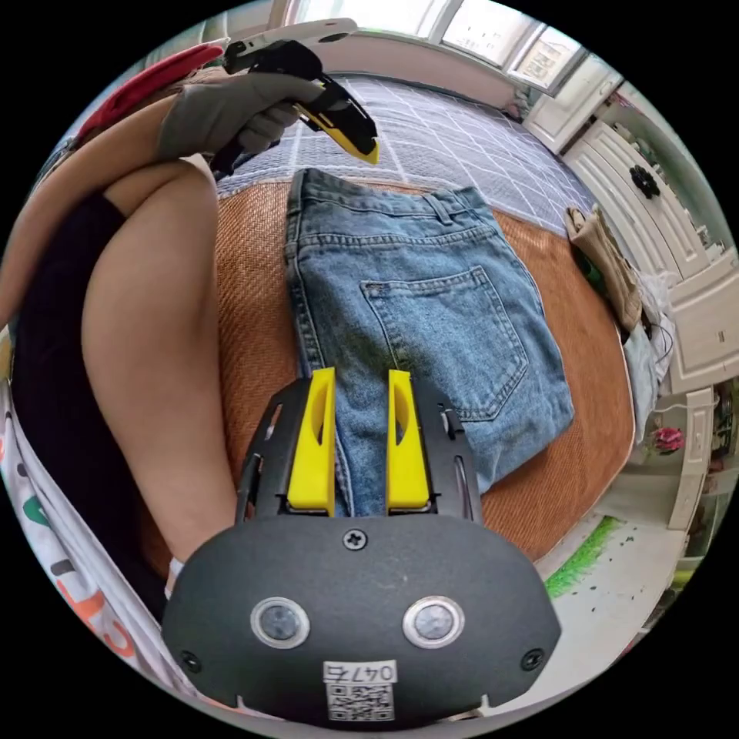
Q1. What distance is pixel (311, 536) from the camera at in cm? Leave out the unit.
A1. 4.6

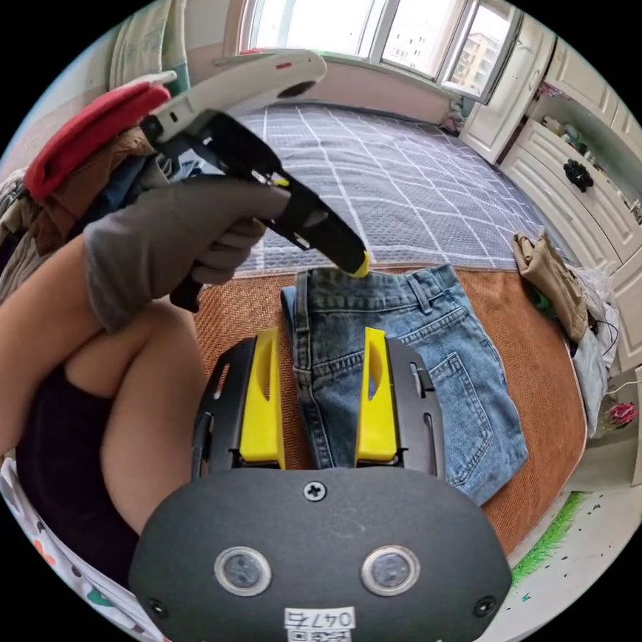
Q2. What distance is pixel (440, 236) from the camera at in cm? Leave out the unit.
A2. 51.8

